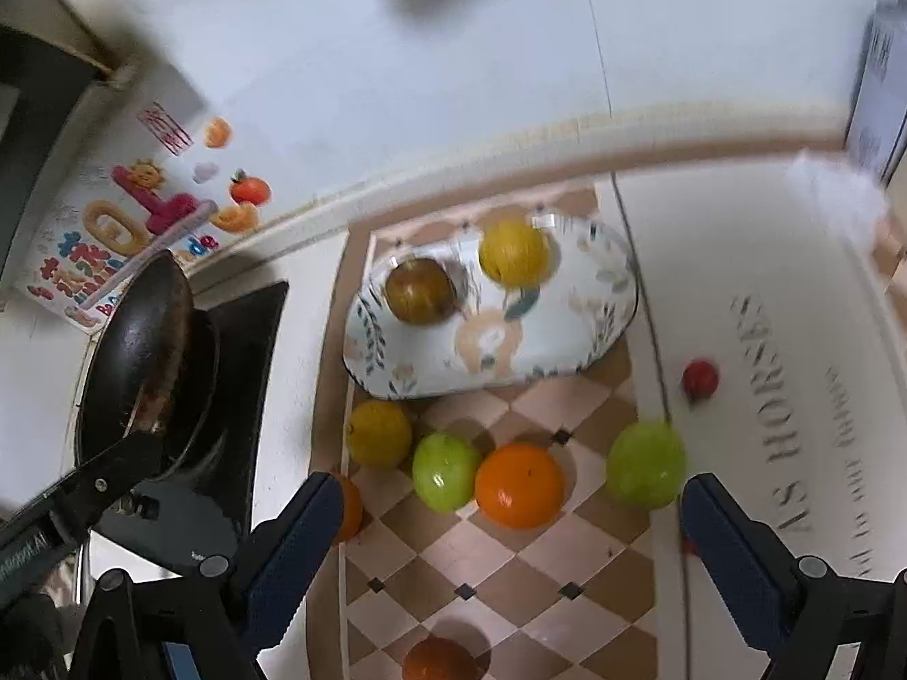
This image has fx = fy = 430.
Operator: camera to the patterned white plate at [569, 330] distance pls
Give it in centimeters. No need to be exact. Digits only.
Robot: 35
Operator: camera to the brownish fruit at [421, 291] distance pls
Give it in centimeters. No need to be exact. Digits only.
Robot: 35
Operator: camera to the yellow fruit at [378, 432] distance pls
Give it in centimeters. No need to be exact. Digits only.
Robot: 31
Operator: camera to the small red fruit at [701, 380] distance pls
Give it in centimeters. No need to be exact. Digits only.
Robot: 29
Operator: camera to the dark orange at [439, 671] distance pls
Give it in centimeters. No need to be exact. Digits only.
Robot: 23
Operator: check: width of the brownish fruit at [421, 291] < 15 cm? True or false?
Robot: true
